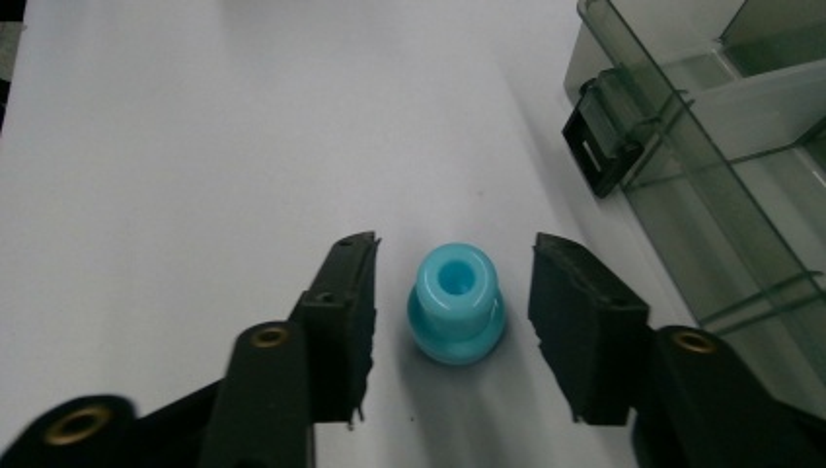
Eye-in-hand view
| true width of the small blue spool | 2.5 cm. |
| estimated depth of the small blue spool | 8.8 cm. |
